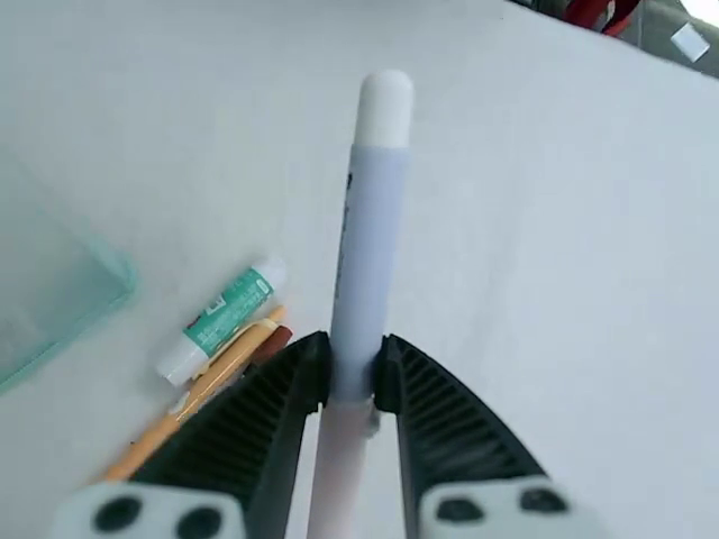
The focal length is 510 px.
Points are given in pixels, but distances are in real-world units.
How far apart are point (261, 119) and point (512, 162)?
181 mm

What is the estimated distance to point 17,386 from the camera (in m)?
0.26

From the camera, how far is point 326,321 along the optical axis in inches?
11.90

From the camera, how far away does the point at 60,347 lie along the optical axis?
269mm

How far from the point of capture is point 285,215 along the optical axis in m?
0.31

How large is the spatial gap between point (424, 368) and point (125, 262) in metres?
0.23

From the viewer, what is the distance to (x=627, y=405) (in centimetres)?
34.1

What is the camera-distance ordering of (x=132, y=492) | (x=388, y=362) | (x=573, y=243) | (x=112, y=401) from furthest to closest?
1. (x=573, y=243)
2. (x=112, y=401)
3. (x=388, y=362)
4. (x=132, y=492)

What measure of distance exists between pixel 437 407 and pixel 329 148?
0.26 m

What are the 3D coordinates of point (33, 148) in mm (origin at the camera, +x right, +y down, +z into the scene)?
(-193, -69, 290)

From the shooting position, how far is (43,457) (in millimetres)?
249

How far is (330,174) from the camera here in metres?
0.33

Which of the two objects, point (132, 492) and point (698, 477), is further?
point (698, 477)

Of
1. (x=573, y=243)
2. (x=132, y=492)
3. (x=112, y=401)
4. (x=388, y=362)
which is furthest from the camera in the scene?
(x=573, y=243)

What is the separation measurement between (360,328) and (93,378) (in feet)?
0.66

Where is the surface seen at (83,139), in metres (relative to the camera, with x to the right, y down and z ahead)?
(-0.169, -0.076, 0.298)

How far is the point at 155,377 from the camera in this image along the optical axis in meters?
0.27

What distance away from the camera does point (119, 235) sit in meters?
0.29

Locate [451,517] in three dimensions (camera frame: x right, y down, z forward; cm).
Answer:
(1.2, 3.6, 7.4)

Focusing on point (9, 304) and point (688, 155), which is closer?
point (9, 304)

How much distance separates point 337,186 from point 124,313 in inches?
5.69

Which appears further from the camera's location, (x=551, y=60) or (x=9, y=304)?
(x=551, y=60)

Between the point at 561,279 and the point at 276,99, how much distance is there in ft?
0.75
